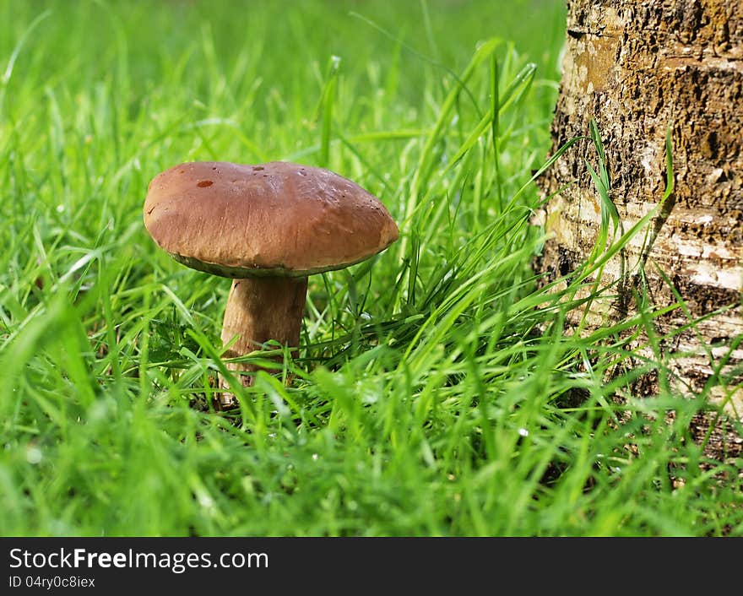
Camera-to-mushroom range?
The mushroom sits about 20.7in away.
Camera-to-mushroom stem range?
The mushroom stem sits about 23.4in away.
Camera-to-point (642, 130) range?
Point (642, 130) sits about 21.7in away.
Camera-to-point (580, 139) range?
Point (580, 139) sits about 23.4in away.
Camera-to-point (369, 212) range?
Point (369, 212) sits about 21.9in away.
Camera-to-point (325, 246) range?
Point (325, 246) sits about 21.0in away.
